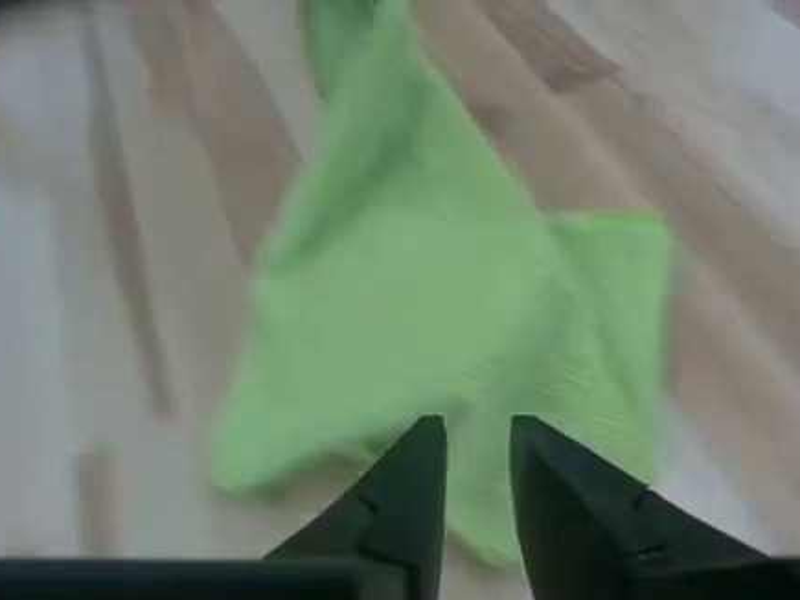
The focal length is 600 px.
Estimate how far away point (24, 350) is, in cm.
26.4
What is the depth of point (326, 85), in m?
0.33
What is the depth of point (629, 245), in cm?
24.6
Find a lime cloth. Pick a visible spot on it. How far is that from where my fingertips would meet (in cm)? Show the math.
Where the fingertips would meet: pixel (477, 435), depth: about 10.9 cm
Lime cloth: pixel (436, 293), depth: about 23.7 cm
Ahead = object depth - fingertip depth = 23.7 - 10.9 = 12.8 cm
Right of the fingertips: about -0.4 cm
Down from the fingertips: about -3.5 cm
Straight-line distance = sqrt(ahead^2 + right^2 + down^2) = sqrt(12.8^2 + (-0.4)^2 + (-3.5)^2) = 13.3 cm
